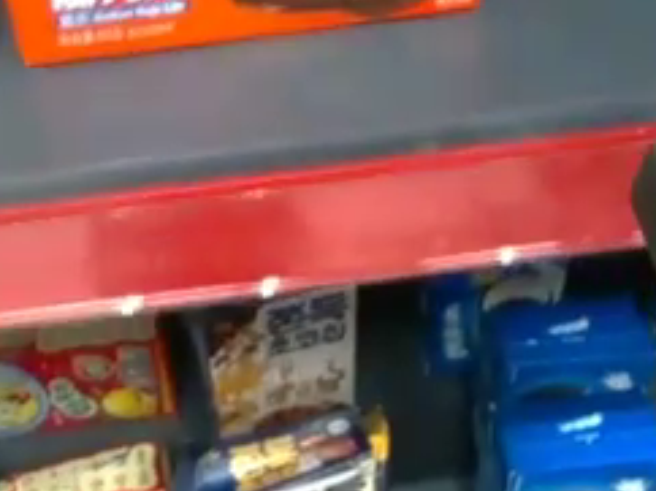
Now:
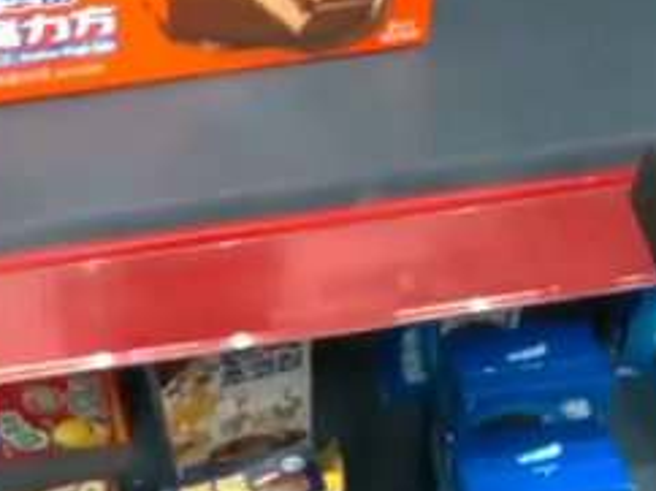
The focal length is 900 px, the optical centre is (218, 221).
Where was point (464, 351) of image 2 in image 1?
[507, 324]
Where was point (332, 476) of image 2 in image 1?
[377, 437]
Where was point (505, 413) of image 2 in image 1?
[547, 385]
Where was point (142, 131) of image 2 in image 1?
[209, 87]
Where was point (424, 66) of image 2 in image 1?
[476, 29]
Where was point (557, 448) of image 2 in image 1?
[598, 418]
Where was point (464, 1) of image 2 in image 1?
out of view
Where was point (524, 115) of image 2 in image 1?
[575, 73]
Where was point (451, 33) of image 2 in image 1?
out of view
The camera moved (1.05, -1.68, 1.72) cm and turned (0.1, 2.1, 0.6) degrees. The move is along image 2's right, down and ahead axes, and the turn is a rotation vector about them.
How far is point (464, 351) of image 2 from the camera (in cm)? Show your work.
In image 1: (507, 324)
Lens distortion: small
Without the rotation = (507, 324) rotated by (-0.1, -2.1, -0.6) degrees = (472, 322)
Disparity in y = 322 − 351 = -29 px
Pixels from centre = 322 − 221 = 101 px
Depth = (focal length × move down − pixels from centre × move ahead) ÷ disparity = (900 × (-1.68) − 101 × 1.72) ÷ (-29) = (-1512 − 173.72) ÷ (-29) = -1685.72 ÷ (-29) = 58.1 cm
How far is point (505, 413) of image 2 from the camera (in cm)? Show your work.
In image 1: (547, 385)
Lens distortion: small
Without the rotation = (547, 385) rotated by (-0.1, -2.1, -0.6) degrees = (512, 381)
Disparity in y = 381 − 413 = -32 px
Pixels from centre = 381 − 221 = 160 px
Depth = (focal length × move down − pixels from centre × move ahead) ÷ disparity = (900 × (-1.68) − 160 × 1.72) ÷ (-32) = (-1512 − 275.2) ÷ (-32) = -1787.2 ÷ (-32) = 55.9 cm
